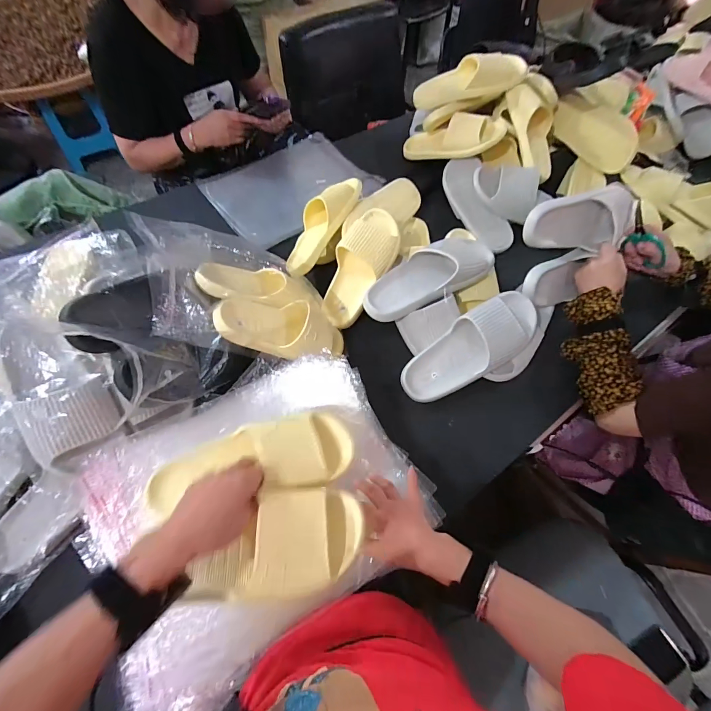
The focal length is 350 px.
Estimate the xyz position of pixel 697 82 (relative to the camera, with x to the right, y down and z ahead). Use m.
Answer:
(1.196, -0.953, 1.221)

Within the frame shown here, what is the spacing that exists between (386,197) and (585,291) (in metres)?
0.456

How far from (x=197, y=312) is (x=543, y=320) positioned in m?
0.671

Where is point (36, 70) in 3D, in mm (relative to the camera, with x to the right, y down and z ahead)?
(-1480, -1323, 1623)

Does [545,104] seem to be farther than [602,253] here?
Yes

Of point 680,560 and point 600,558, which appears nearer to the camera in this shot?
point 680,560

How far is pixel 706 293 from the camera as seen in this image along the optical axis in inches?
30.21

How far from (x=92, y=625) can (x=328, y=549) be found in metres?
0.202

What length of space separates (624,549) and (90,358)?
115.6 cm

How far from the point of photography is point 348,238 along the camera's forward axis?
685mm

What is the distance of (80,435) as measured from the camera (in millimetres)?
501

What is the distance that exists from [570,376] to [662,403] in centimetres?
35.1

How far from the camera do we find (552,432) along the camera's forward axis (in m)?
0.652

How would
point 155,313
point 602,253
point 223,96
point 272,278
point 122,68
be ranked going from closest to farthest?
point 155,313
point 272,278
point 602,253
point 122,68
point 223,96

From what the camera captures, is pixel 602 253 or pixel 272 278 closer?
pixel 272 278

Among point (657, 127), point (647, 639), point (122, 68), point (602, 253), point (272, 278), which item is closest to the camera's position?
point (272, 278)

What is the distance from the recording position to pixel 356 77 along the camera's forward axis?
4.046 feet

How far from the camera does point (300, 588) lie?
340 millimetres

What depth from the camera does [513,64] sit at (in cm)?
80.1

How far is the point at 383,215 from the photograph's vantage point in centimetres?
70.2

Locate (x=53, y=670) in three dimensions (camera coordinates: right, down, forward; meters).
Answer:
(-0.189, 0.198, 0.219)

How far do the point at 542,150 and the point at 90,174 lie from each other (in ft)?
8.086

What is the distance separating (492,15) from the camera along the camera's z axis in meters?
1.451
